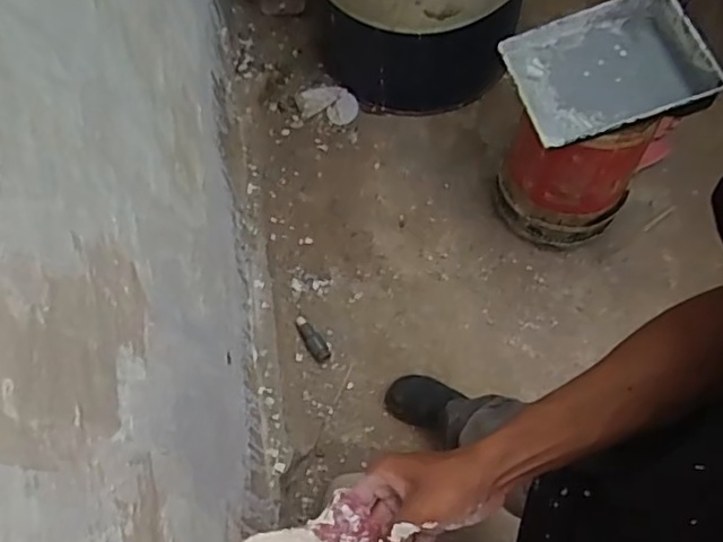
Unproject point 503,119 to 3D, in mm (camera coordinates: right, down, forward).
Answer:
(419, -447, 1930)

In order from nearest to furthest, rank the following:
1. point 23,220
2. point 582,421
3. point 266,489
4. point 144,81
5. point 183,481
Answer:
point 582,421 < point 23,220 < point 183,481 < point 144,81 < point 266,489

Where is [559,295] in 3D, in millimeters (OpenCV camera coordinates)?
(529, 65, 1725)

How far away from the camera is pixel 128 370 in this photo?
2.391 ft

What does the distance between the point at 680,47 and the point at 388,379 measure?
100.6 cm

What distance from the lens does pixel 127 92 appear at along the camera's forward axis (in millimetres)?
888

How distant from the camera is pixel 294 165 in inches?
75.67

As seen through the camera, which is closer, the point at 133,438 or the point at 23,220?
the point at 23,220

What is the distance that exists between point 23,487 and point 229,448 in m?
0.661

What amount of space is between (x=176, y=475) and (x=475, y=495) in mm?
476

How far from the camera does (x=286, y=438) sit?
1.490 metres

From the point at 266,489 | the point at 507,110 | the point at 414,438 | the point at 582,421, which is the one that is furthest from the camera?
the point at 507,110

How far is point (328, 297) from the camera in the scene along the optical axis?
1.728 metres

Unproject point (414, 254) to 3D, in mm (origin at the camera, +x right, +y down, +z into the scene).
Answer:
(145, -44, 1794)

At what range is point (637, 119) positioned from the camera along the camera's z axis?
1.286 metres

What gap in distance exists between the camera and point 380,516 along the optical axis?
508mm

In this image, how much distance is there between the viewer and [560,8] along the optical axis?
7.531ft

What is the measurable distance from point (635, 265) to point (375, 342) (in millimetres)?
739

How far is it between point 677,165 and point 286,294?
1190 millimetres

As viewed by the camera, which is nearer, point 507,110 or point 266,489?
point 266,489

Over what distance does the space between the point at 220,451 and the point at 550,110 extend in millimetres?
930

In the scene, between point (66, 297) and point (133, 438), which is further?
point (133, 438)

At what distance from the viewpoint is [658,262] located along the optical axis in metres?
1.769
